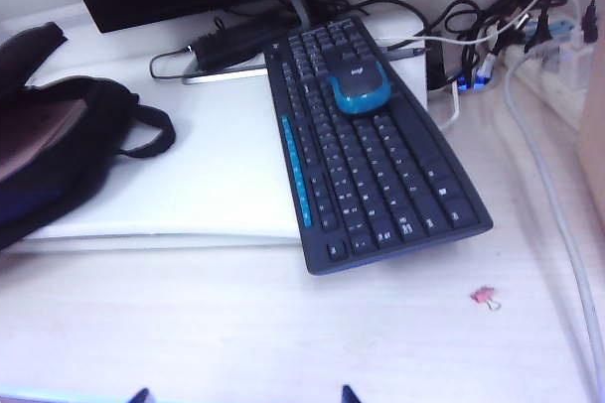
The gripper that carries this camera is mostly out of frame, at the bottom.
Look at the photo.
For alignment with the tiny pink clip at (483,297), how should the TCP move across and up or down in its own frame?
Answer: 16.0cm to the right / 16.7cm down
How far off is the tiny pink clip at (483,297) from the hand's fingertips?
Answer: approximately 32.2cm
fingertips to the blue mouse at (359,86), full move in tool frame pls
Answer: 6.6cm to the right / 4.0cm down / 38.7cm forward
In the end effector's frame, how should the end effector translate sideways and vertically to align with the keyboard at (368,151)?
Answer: 7.2cm to the right / 8.5cm down
